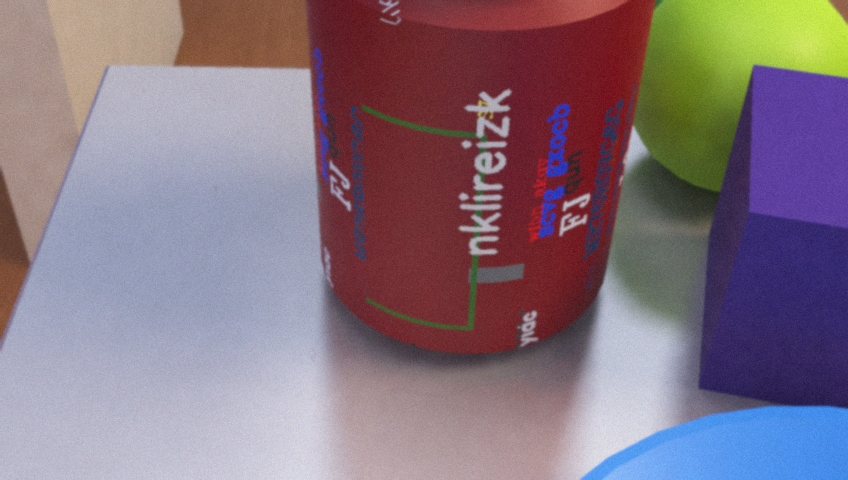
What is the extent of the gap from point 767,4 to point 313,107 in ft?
0.41

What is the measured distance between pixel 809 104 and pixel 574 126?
6.8cm

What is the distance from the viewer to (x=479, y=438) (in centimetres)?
25.9

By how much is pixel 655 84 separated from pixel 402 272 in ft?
0.31

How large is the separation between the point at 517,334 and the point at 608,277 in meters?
0.04

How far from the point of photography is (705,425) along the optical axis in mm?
235

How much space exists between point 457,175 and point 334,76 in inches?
1.32

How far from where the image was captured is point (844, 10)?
194.0cm

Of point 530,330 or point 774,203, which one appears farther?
point 530,330

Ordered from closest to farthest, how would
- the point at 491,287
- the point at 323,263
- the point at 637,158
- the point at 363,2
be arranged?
the point at 363,2 < the point at 491,287 < the point at 323,263 < the point at 637,158

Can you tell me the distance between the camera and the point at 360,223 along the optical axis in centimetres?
25.5

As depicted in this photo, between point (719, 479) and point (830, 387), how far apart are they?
0.05 meters

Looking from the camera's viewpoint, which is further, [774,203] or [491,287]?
[491,287]

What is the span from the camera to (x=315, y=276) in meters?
0.30

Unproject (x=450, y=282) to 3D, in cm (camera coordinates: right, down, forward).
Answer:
(0.6, 1.0, 25.4)

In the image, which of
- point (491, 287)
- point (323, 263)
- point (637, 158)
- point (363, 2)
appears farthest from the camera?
point (637, 158)

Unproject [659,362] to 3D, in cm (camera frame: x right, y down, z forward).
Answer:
(5.9, 3.1, 27.8)

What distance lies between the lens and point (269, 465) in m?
0.25

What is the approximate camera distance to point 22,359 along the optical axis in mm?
274

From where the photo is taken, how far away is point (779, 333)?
253 millimetres

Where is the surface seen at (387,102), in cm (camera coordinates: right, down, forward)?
(-0.7, -2.8, 22.6)

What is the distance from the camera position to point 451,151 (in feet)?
0.75

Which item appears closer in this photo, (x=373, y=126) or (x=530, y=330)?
(x=373, y=126)
